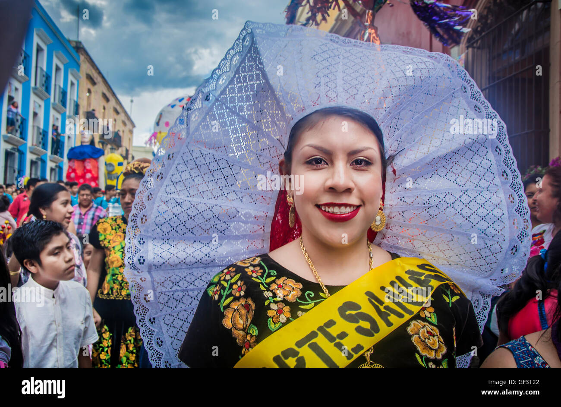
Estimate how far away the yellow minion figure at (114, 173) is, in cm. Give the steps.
Endpoints: (115, 153), (108, 184)
Actual size: about 34.7 cm
Size in pixels = sqrt((115 - 108)^2 + (184 - 153)^2) = 32 px
Focal length: about 400 px
Depth = focal length * actual size / size in pixels = 400 * 34.7 / 32 = 433.8 cm
